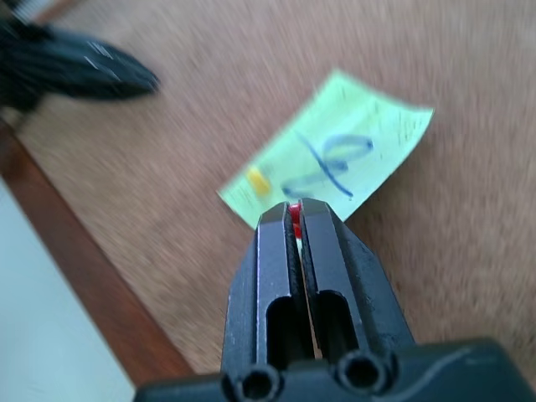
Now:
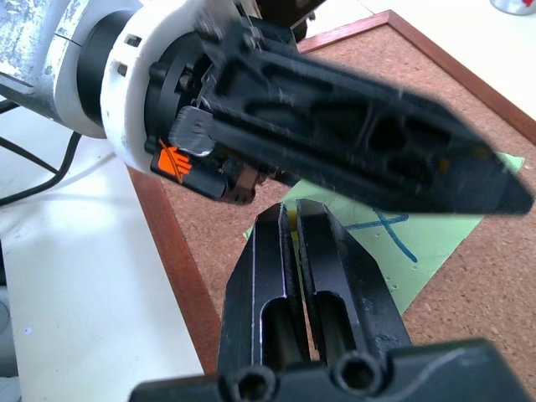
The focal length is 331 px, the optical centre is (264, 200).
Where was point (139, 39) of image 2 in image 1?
out of view
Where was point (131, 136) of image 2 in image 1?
out of view
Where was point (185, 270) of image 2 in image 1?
[47, 203]
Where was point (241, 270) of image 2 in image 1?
on the gripper
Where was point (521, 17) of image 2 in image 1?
out of view
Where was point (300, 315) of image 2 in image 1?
on the gripper
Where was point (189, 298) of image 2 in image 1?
[55, 230]
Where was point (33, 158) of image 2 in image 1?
out of view
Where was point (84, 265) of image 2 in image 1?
out of view
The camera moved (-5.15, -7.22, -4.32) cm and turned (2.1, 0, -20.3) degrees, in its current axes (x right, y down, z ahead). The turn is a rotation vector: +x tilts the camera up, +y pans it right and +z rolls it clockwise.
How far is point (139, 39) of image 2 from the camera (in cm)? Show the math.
Match in image 1: out of view, so can't triangulate
Estimated depth ≈ 9.0 cm
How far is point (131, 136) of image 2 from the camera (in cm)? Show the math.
Match in image 1: out of view, so can't triangulate
Estimated depth ≈ 9.9 cm
